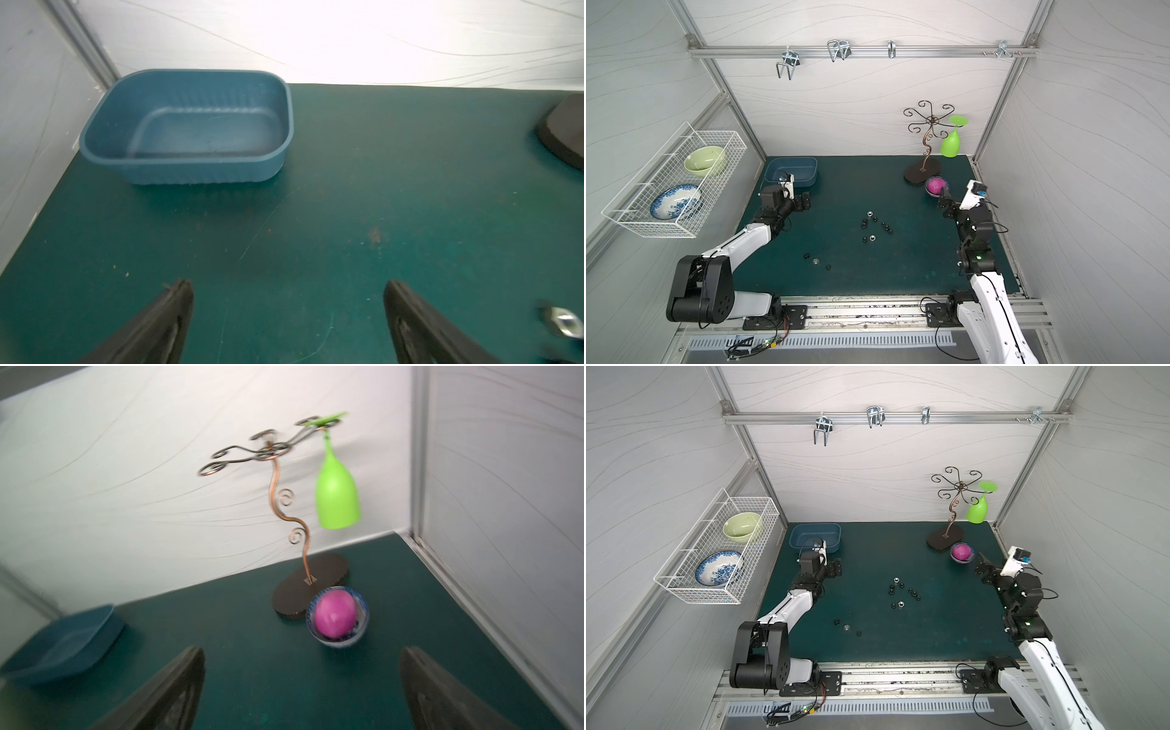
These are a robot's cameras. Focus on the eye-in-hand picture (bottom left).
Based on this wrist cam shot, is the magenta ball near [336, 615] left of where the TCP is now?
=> no
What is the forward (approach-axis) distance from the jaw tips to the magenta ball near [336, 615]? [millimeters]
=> Roughly 209 millimeters.
